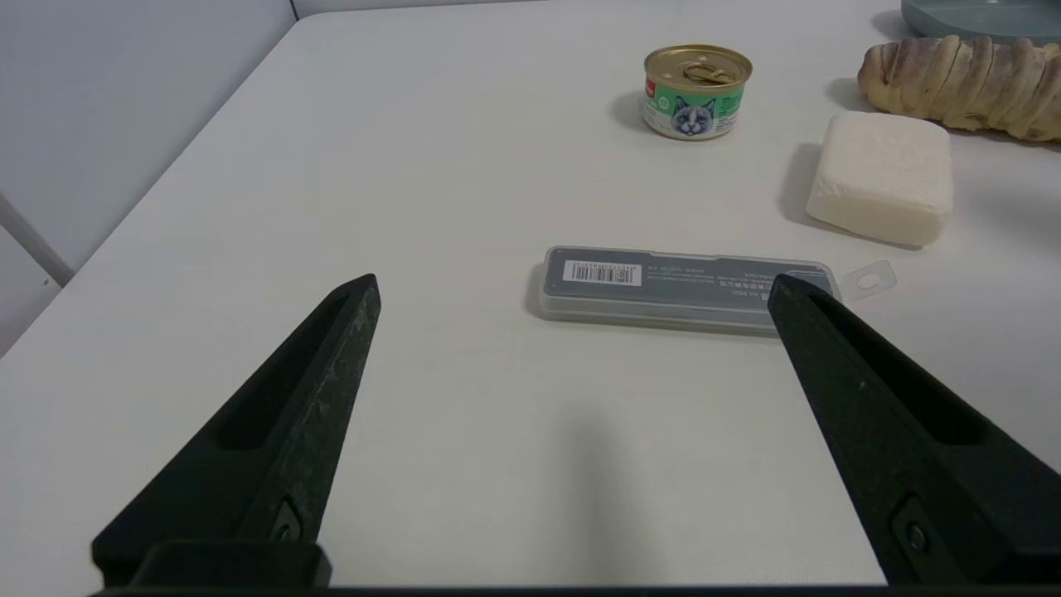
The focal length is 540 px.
| farther from camera (the squat tin can vs the flat grey case) | squat tin can |
| the squat tin can aperture needed (cm) | 5.8 |
| Distance (the squat tin can @ (696, 92), the flat grey case @ (687, 287)) (cm) | 15.1 |
